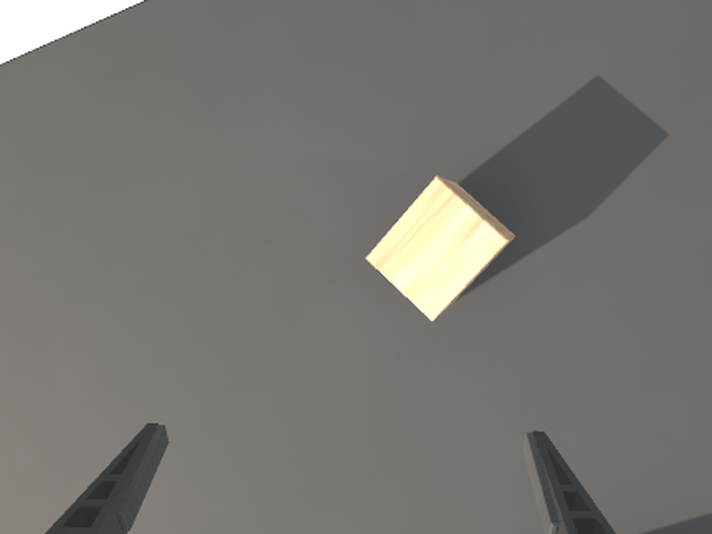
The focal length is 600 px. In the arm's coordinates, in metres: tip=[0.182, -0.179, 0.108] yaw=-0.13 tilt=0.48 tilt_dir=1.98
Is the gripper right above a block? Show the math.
Block: pixel (440, 247)
Going straight down, the gripper lands at: (434, 338)
Error right in the picture ≈ 0.010 m
Error up in the picture ≈ 0.046 m
Picture right, in the arm's axes = (cos(yaw), sin(yaw)) = (cos(-0.13), sin(-0.13)) = (0.992, -0.130)
Picture up, in the arm's axes = (-sin(yaw), cos(yaw)) = (0.130, 0.992)
Move = error right * picture right + error up * picture up = 0.010 * (0.992, -0.130) + 0.046 * (0.130, 0.992) = (0.016, 0.044) m
Goal = tip + move = (0.182, -0.179) + (0.016, 0.044) = (0.198, -0.135) m
Length of the move = sqrt(0.016^2 + 0.044^2) = 0.047 m
Lined up (within 0.02 m)? 0.047 >= 0.02, so no
